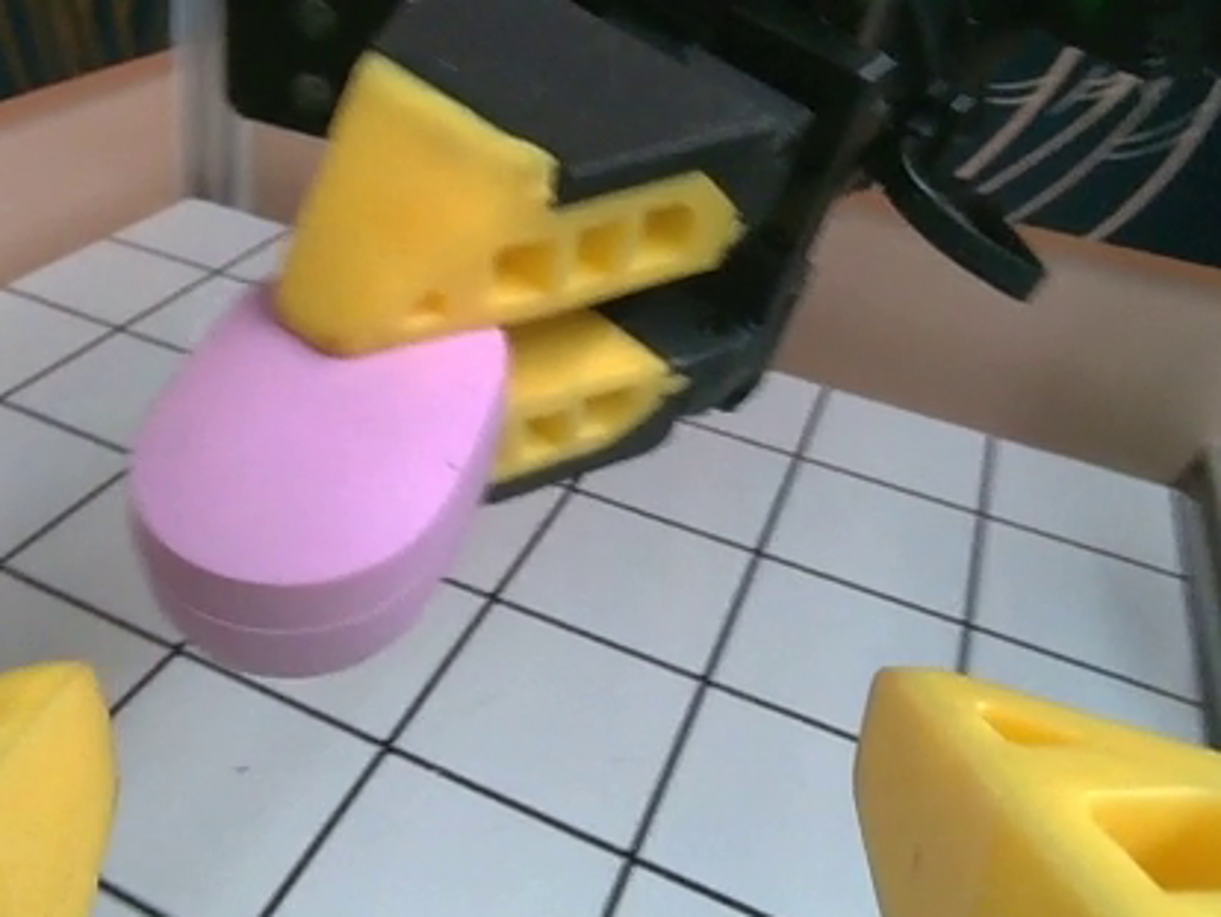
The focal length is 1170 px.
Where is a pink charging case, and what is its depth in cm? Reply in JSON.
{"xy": [305, 485], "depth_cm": 13.9}
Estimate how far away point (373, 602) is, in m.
0.136
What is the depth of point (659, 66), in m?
0.163
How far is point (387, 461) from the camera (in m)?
0.142
